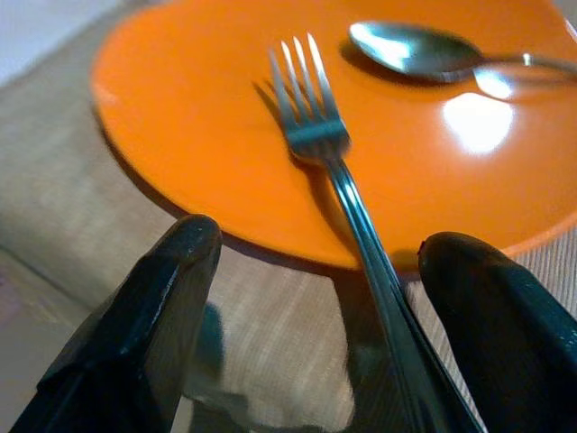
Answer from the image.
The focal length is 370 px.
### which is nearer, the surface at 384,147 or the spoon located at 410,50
It looks like the surface at 384,147 is nearer.

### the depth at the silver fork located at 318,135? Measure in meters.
Its depth is about 0.157 m.

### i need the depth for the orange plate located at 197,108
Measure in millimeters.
I'd say 178 mm.

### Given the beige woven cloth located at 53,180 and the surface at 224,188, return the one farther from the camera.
My answer is the beige woven cloth located at 53,180.

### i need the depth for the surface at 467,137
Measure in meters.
The surface at 467,137 sits about 0.158 m away.

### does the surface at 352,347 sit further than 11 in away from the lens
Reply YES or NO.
NO

